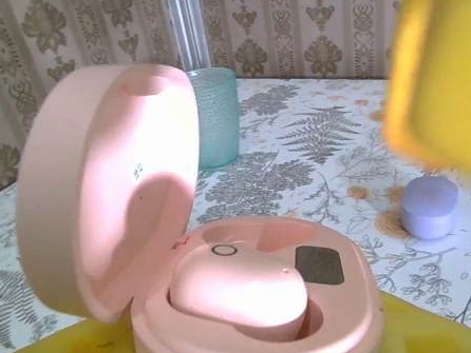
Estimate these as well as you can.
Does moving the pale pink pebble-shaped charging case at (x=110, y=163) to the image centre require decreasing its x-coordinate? No
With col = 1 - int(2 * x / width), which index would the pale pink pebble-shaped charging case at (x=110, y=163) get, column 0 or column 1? Column 1
